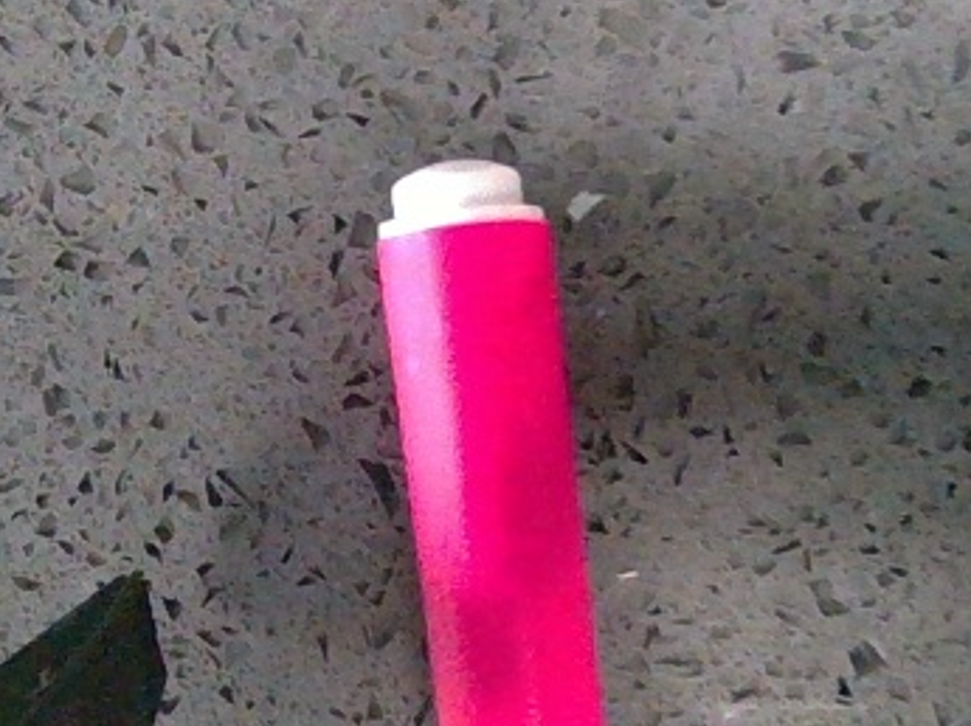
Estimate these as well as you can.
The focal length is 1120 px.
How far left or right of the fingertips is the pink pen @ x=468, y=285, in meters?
From here, 0.011 meters to the left.

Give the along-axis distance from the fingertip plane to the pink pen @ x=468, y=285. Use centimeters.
The pink pen @ x=468, y=285 is 0.9 centimeters ahead.

